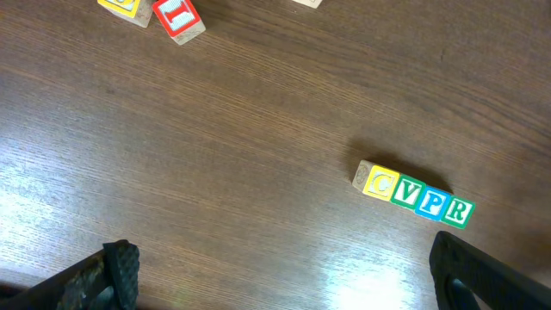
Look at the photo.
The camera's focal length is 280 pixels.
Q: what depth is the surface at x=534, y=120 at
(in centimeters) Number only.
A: 30.7
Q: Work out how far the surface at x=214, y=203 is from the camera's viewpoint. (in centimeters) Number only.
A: 28.9
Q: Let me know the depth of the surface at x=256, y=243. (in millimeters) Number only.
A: 301
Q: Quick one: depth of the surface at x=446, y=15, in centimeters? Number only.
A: 27.8
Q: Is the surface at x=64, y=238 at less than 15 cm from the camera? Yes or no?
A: No
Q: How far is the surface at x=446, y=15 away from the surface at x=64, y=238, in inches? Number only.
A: 17.6
